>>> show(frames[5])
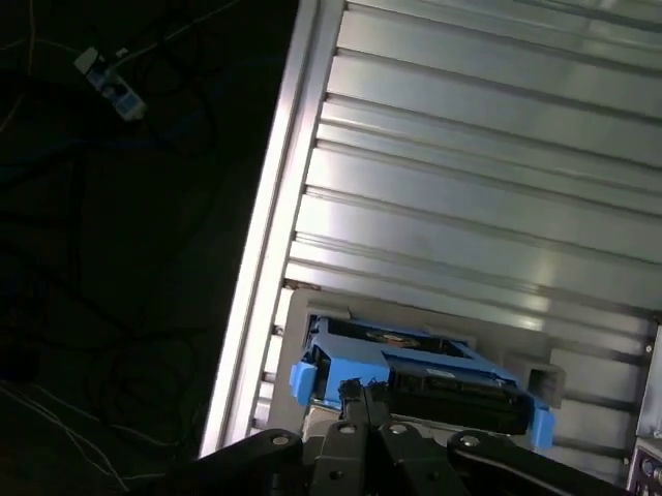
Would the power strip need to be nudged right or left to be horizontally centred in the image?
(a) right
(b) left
(a) right
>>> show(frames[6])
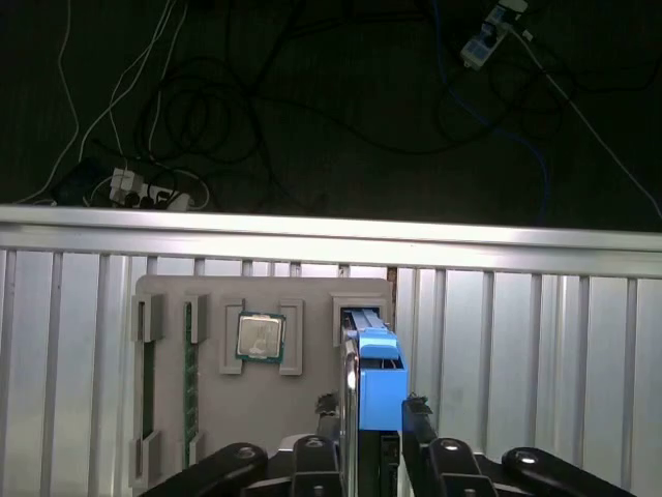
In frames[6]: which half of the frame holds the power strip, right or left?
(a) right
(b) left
(a) right
